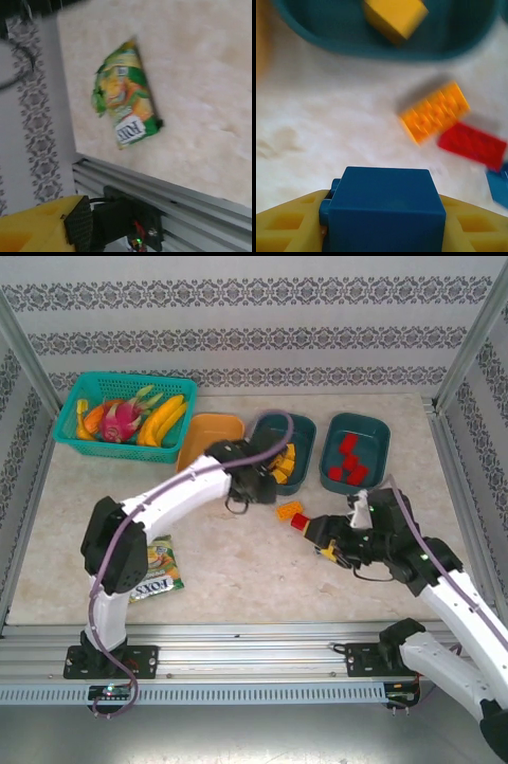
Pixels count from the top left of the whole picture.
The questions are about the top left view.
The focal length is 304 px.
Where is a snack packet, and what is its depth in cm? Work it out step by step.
Position in the image: (126, 94)
Edge pixels: (108, 55), (136, 141)
Span in pixels = √((136 - 108)² + (141 - 55)²) = 90 px
Actual span ≈ 14.6 cm
Depth = focal length · actual span / span in pixels = 304 · 14.6 / 90 = 49.3 cm
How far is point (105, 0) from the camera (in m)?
0.526
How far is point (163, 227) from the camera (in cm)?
47.5
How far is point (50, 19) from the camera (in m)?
0.792
